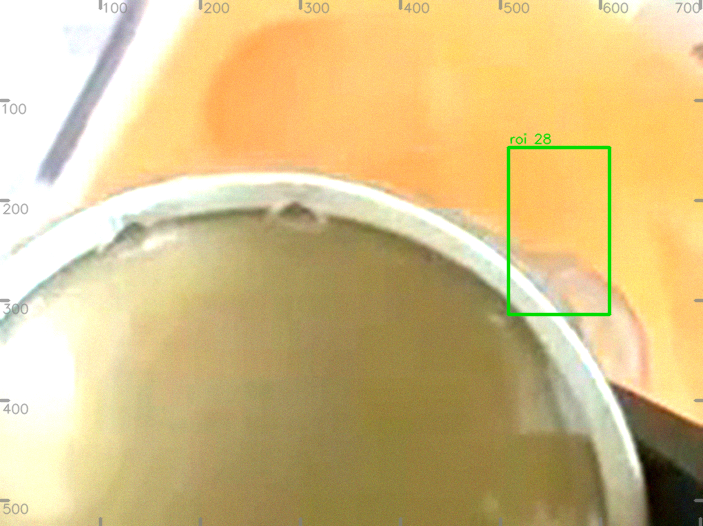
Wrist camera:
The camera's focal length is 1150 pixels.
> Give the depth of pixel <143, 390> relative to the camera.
The camera is 0.088 m from pixel <143, 390>.
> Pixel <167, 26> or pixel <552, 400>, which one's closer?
Pixel <552, 400> is the nearer one.
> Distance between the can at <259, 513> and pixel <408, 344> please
About 0.017 m apart.
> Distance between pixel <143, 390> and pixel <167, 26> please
~0.169 m
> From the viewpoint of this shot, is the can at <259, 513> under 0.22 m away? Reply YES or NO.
YES
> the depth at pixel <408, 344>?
Around 0.091 m.
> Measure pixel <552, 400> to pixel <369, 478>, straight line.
Best guess: 0.015 m.
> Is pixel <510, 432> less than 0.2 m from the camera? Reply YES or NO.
YES
